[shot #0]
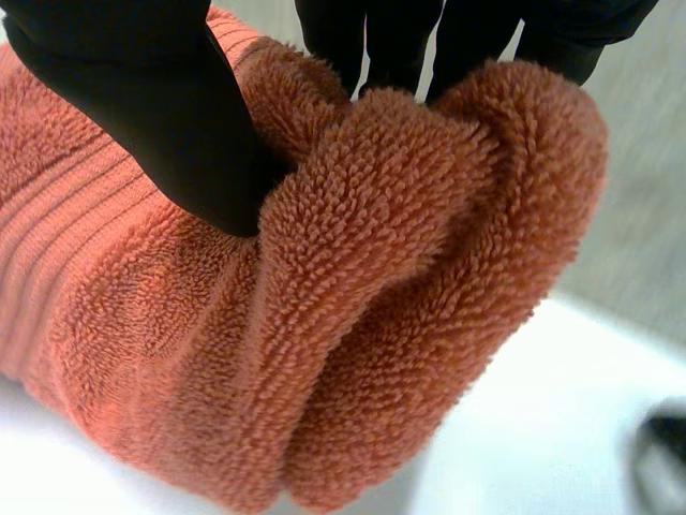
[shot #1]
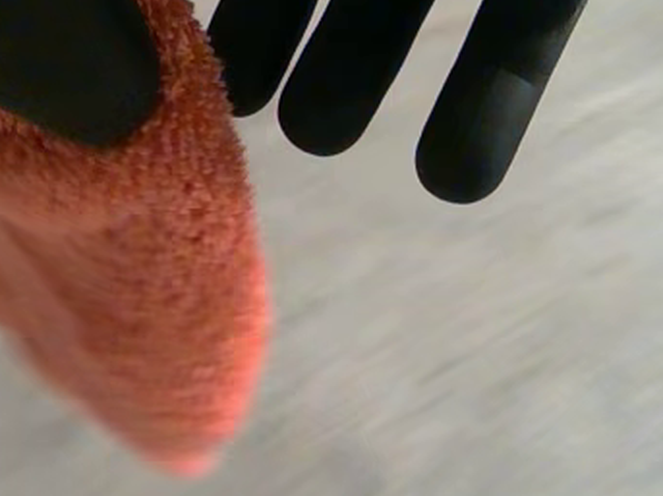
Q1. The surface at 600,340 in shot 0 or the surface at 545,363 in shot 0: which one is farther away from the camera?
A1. The surface at 600,340 in shot 0 is the more distant one.

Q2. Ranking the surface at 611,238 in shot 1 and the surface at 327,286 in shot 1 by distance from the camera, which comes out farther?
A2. The surface at 611,238 in shot 1 is more distant.

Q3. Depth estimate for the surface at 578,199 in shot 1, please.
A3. Close to 65.0 cm.

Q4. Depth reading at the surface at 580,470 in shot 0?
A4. About 28.0 cm from the camera.

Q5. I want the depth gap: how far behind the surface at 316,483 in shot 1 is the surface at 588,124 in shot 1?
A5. Depth difference is 17.7 cm.

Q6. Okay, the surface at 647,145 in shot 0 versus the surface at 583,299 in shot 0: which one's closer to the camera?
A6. That's the surface at 647,145 in shot 0.

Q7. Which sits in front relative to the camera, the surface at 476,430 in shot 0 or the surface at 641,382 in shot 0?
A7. I'd say the surface at 476,430 in shot 0.

